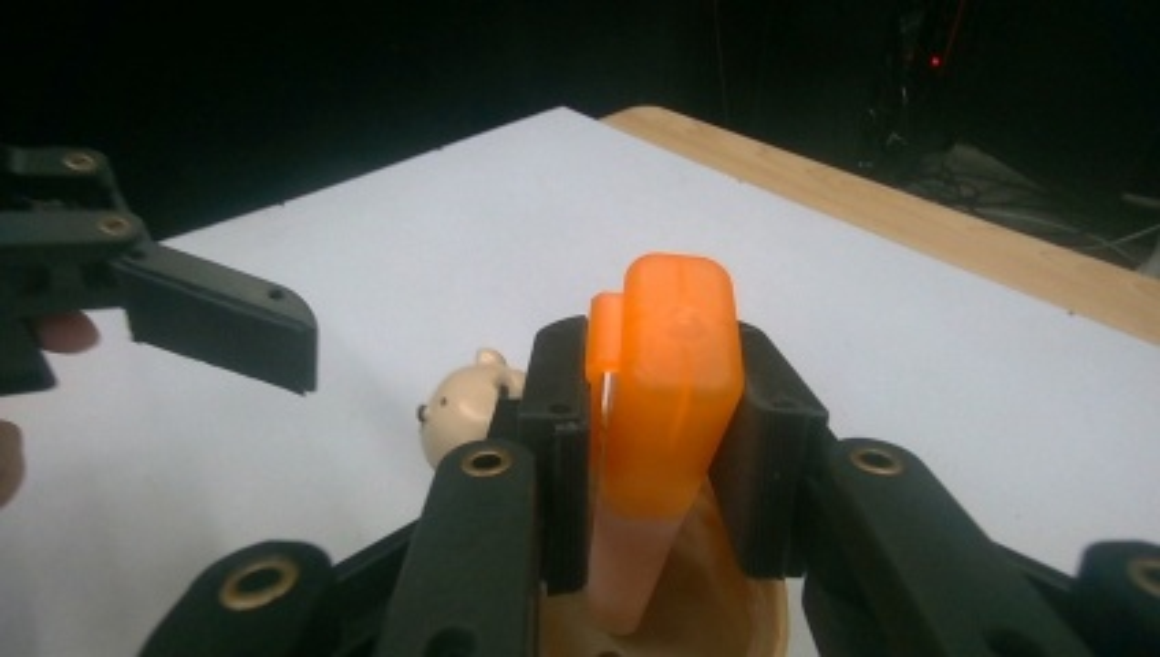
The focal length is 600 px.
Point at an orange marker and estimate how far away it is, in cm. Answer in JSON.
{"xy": [663, 327], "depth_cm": 8.3}
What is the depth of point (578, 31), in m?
1.24
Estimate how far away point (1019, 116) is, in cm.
157.0
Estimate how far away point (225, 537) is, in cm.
21.3
